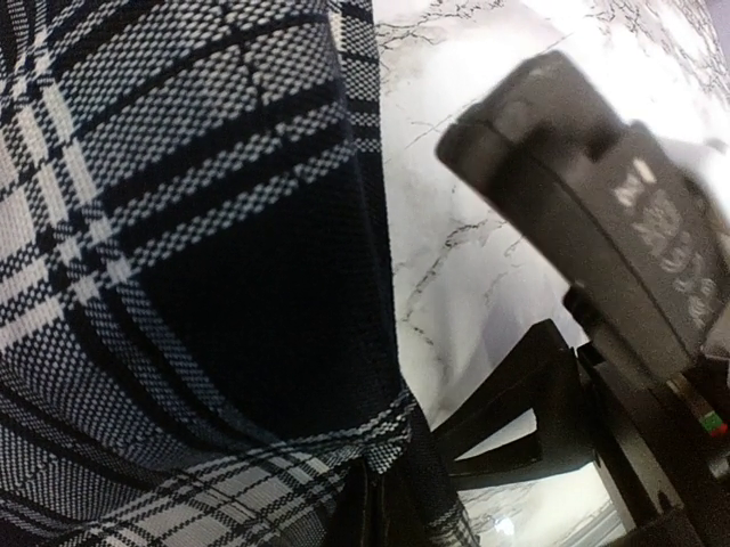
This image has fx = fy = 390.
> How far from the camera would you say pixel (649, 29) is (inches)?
7.2 in
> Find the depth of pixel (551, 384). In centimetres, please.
10.6 cm
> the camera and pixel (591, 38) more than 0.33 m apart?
No
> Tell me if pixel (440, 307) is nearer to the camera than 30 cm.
Yes
